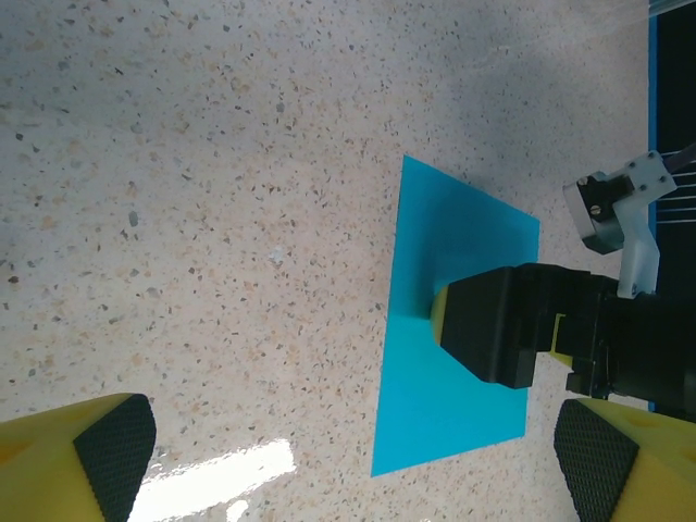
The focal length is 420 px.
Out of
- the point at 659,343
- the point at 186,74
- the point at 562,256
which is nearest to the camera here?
the point at 186,74

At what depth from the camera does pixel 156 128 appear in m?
0.162

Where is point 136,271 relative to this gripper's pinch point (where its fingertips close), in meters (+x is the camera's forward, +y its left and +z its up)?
(0.064, 0.080, 0.030)

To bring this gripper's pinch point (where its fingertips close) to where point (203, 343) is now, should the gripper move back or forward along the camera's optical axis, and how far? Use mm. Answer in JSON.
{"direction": "forward", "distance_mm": 81}

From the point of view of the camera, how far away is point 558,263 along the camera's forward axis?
16.14 inches

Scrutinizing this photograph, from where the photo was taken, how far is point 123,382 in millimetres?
154

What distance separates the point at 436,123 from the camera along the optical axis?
0.280m

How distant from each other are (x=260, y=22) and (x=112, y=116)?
8.3cm

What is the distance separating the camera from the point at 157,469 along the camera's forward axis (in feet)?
0.532

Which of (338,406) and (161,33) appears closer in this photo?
(161,33)

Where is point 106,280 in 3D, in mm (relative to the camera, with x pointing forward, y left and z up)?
(150, 87, -7)

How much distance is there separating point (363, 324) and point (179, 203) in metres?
0.117

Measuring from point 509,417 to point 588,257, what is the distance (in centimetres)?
22.3

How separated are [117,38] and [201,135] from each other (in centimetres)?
4.3

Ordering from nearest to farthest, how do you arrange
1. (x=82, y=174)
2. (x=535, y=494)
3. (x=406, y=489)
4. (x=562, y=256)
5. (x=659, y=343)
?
1. (x=82, y=174)
2. (x=659, y=343)
3. (x=406, y=489)
4. (x=535, y=494)
5. (x=562, y=256)

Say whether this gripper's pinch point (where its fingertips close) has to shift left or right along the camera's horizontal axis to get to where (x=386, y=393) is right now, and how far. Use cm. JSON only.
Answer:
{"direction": "right", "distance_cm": 2.1}

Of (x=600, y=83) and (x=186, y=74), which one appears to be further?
(x=600, y=83)

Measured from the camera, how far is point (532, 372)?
21.9 centimetres

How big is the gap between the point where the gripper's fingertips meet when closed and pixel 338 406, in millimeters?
137

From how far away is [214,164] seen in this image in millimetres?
178

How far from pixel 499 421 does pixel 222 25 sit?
1.071ft

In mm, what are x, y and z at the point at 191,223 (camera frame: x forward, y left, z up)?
(171, 63, 15)

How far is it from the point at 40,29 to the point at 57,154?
4.1 centimetres

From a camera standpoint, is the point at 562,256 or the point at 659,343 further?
the point at 562,256

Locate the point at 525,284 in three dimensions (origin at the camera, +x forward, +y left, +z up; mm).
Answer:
(218, -92, -12)

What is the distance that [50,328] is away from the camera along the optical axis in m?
0.140

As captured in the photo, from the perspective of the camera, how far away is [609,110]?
512mm
